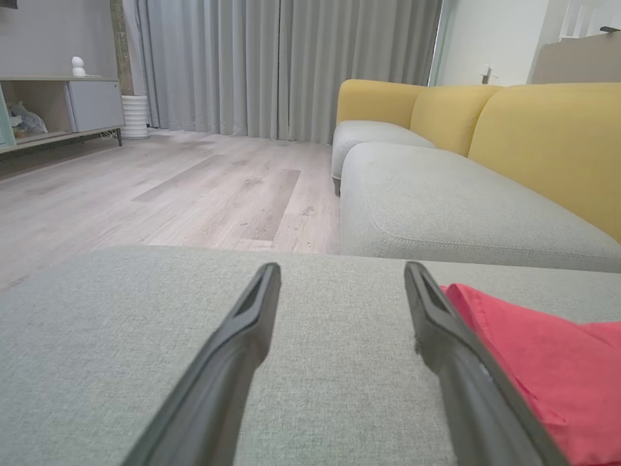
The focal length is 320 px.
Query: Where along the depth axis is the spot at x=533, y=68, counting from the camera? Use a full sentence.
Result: The camera's distance to the spot at x=533, y=68 comes out to 1.504 m.
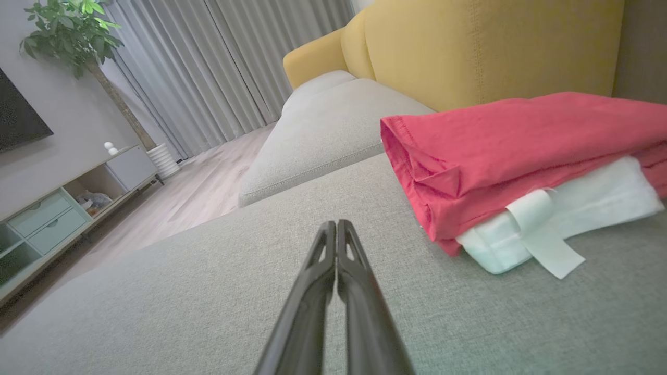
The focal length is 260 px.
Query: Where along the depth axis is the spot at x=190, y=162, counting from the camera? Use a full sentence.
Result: The camera's distance to the spot at x=190, y=162 comes out to 3.265 m.
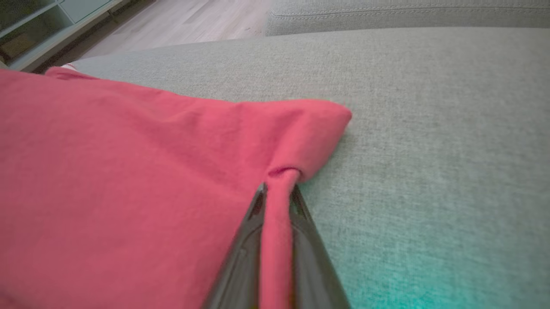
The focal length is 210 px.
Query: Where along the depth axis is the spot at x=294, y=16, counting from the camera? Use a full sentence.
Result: The camera's distance to the spot at x=294, y=16 comes out to 0.352 m.
